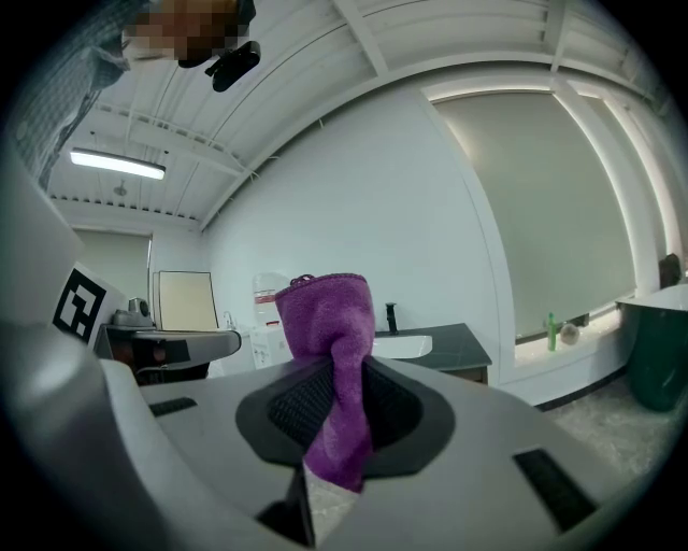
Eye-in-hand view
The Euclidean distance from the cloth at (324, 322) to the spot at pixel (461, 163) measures 1.253 metres.
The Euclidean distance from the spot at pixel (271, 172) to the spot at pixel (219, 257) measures 1.692 metres.
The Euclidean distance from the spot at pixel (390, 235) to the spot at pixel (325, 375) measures 1.017 metres.
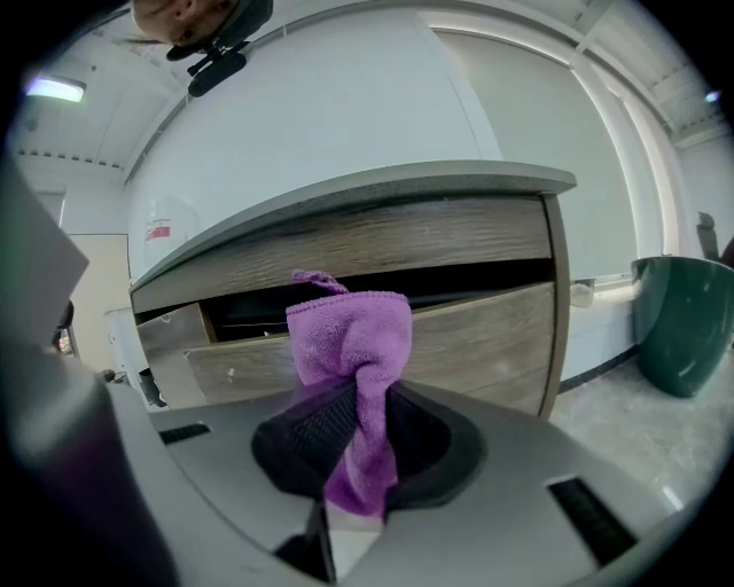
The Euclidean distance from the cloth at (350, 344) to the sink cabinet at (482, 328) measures 0.094 metres.
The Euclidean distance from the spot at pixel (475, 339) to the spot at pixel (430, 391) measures 0.058 metres.
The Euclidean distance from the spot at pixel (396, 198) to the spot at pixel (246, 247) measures 0.140 metres.
